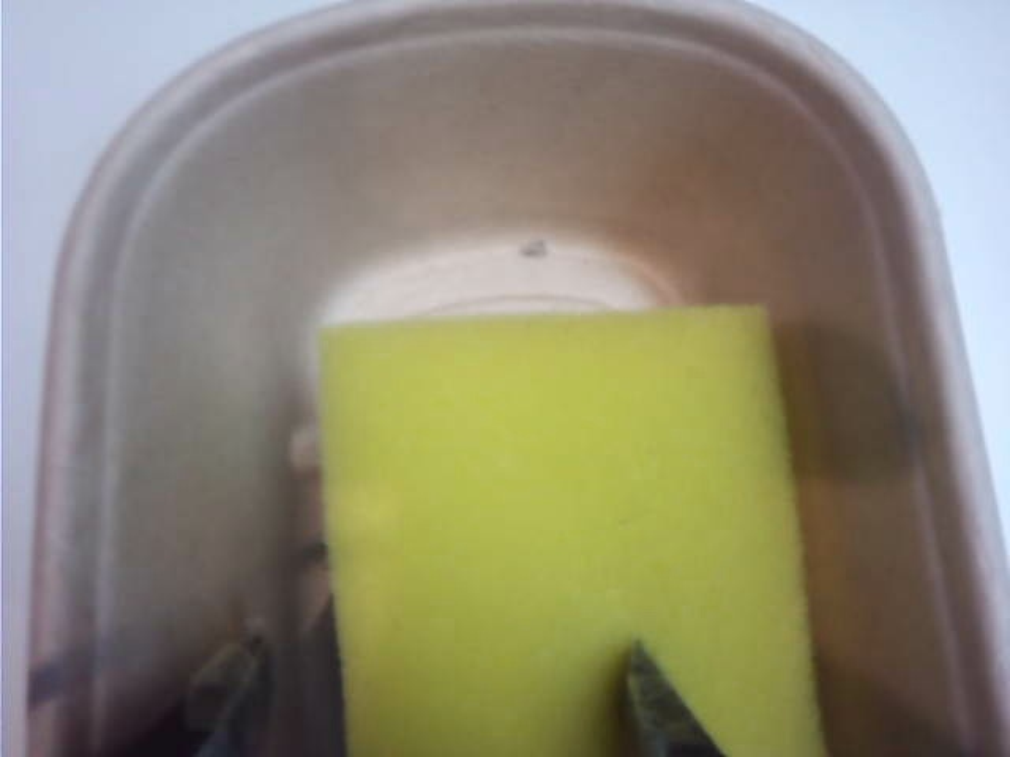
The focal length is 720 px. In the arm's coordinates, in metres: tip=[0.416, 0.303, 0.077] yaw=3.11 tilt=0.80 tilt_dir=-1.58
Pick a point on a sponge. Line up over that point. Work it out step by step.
Sponge: pixel (559, 489)
Where the gripper would land: (447, 655)
Gap right in the image ≈ 0.015 m
Gap up in the image ≈ 0.021 m
Image right, in the arm's axes = (cos(yaw), sin(yaw)) = (cos(3.11), sin(3.11)) = (-1.000, 0.032)
Image up, in the arm's axes = (-sin(yaw), cos(yaw)) = (-0.032, -1.000)
Move = gap right · image right + gap up · image up = 0.015 · (-1.000, 0.032) + 0.021 · (-0.032, -1.000) = (-0.016, -0.021) m
Target = tip + move = (0.416, 0.303) + (-0.016, -0.021) = (0.400, 0.282) m
Length of the move = √((-0.016)² + (-0.021)²) = 0.026 m
Lined up before the move (within 0.02 m)? 0.026 ≥ 0.02, so no
